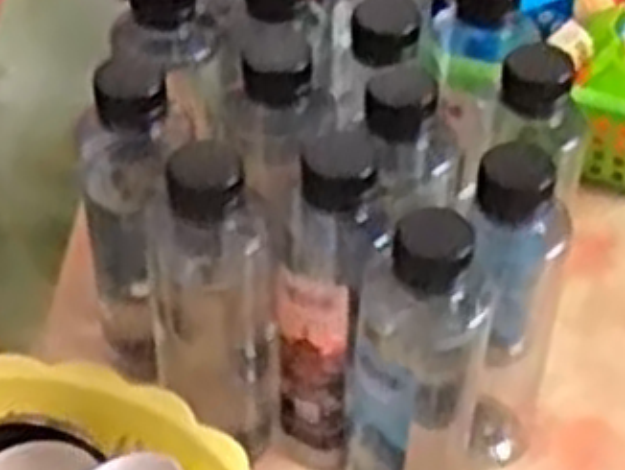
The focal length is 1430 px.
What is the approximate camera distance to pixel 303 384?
2.136 feet

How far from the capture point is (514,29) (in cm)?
69.9

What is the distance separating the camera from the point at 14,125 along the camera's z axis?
0.866 metres

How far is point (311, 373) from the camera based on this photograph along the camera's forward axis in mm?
643

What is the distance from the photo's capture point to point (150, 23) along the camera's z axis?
0.701 meters

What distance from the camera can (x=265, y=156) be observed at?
668 millimetres

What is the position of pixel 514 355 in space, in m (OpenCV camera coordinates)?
(0.104, 0.062, 0.733)

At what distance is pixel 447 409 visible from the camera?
65.9cm

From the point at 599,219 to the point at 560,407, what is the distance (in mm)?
133

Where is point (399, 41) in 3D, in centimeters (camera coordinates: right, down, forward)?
(4.0, -8.9, 66.4)

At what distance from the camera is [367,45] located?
67.2 cm

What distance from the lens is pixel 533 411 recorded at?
71.6cm

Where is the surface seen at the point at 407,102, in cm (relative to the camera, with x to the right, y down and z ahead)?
(4.1, -5.7, 62.3)
